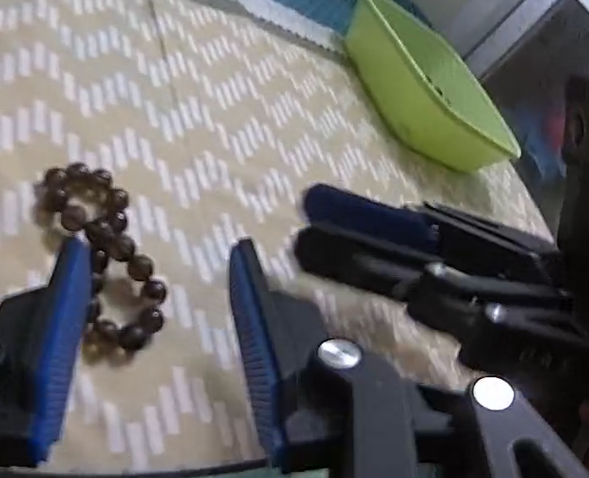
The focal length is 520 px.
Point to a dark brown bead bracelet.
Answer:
(105, 232)

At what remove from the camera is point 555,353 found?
13.8 centimetres

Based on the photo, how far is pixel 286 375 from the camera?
0.083 meters

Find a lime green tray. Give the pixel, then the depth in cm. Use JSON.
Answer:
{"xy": [429, 99], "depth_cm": 36.1}

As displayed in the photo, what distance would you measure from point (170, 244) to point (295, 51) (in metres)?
0.230

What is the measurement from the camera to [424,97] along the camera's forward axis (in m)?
0.363

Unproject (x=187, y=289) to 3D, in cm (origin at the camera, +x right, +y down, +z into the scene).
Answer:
(-3.8, 1.9, 18.7)

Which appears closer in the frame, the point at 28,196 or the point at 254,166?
the point at 28,196

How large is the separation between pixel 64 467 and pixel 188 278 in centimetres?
8.4

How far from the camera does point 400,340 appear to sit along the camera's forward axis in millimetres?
266

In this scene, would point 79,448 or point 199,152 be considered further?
point 199,152

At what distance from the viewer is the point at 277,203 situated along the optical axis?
25.2 cm

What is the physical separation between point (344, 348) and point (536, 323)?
94 millimetres

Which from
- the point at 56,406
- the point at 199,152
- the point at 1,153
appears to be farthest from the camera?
the point at 199,152

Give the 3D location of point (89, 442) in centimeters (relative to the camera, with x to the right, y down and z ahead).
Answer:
(-5.4, 6.1, 13.5)

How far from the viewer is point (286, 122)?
297 millimetres

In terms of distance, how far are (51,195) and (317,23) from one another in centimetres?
34.9

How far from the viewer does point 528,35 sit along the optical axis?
74.0 cm

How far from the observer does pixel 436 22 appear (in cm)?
76.5
